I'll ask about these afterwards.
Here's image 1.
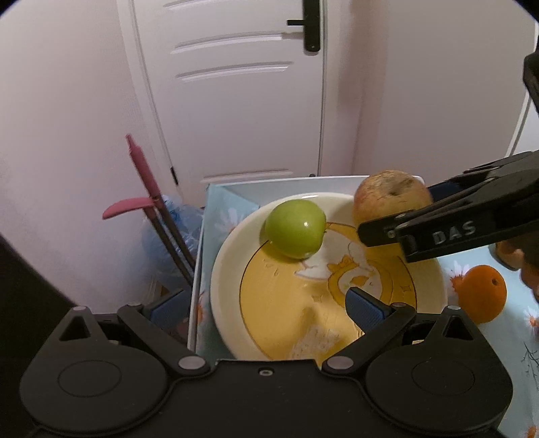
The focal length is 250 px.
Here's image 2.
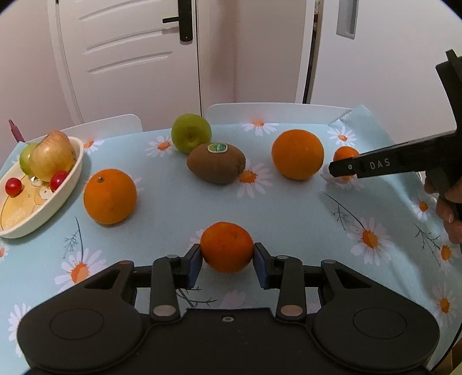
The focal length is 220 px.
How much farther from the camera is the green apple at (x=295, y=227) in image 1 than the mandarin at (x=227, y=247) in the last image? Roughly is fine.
0.07 m
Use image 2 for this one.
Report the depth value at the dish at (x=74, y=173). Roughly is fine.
about 0.21 m
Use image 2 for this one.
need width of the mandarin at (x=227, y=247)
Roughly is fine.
about 0.03 m
